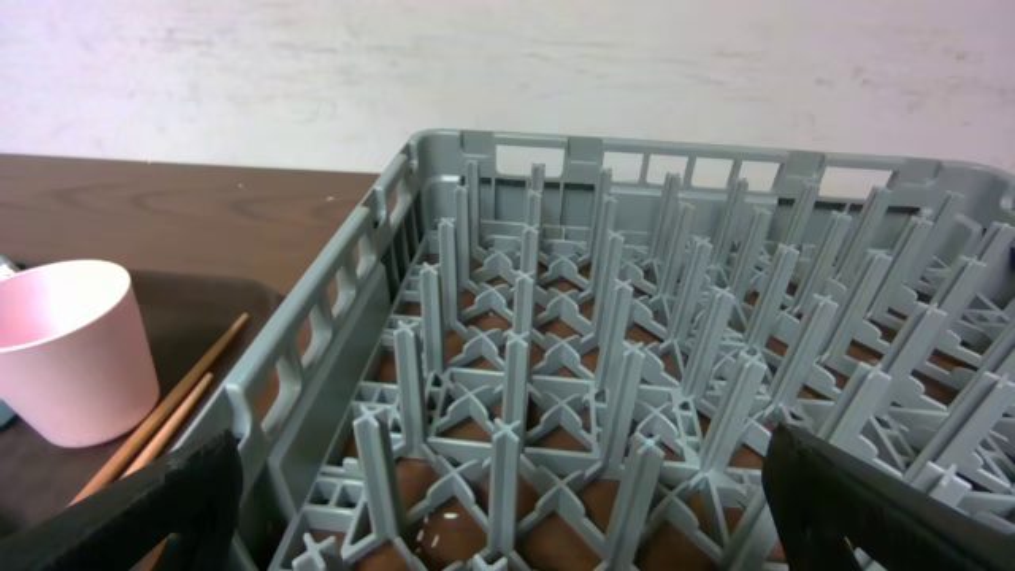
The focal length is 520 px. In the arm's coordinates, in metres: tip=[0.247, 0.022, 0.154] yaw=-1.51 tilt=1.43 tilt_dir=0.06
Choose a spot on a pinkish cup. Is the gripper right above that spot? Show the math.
Pinkish cup: at (64, 349)
Going straight down, the gripper lands: below the picture
Gap right in the picture ≈ -0.208 m
Gap up in the picture ≈ 0.124 m
Picture right, in the arm's axes = (cos(yaw), sin(yaw)) = (cos(-1.51), sin(-1.51)) = (0.061, -0.998)
Picture up, in the arm's axes = (-sin(yaw), cos(yaw)) = (0.998, 0.061)
Move = gap right * picture right + gap up * picture up = -0.208 * (0.061, -0.998) + 0.124 * (0.998, 0.061) = (0.111, 0.215) m
Target = tip + move = (0.247, 0.022) + (0.111, 0.215) = (0.358, 0.237) m
Distance to move = sqrt(0.111^2 + 0.215^2) = 0.242 m
Lined up (within 0.02 m)? 0.242 >= 0.02, so no
